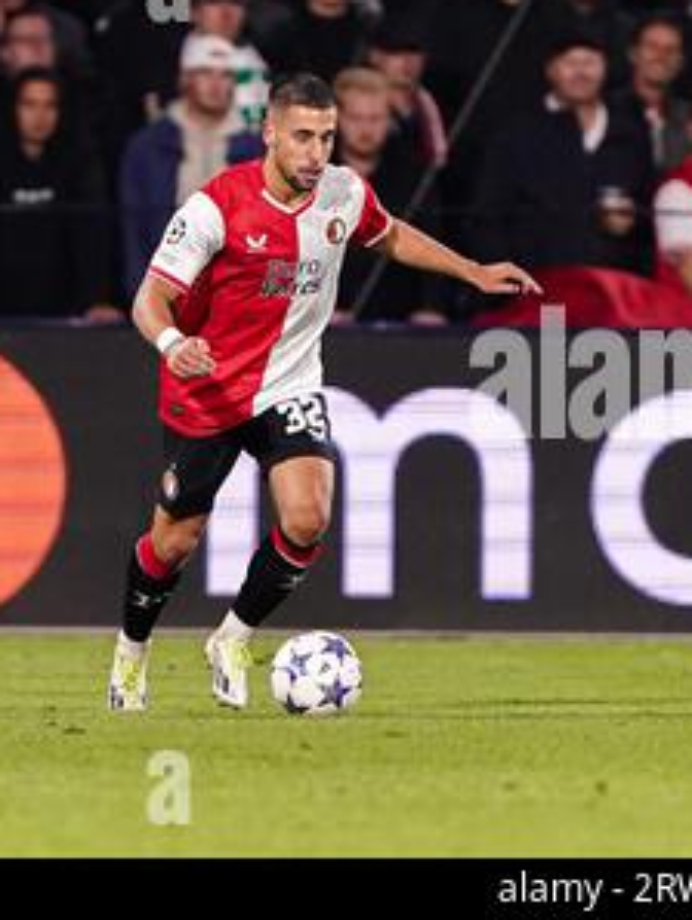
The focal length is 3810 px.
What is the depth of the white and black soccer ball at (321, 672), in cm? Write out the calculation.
Edge pixels: (269, 674), (362, 673)
True size ≈ 32.0 cm
Size in the image = √((362 − 269)² + (674 − 673)²) = 93 px
Distance = focal length × true size ÷ size in the image = 3810 × 32.0 ÷ 93 = 1311.0 cm
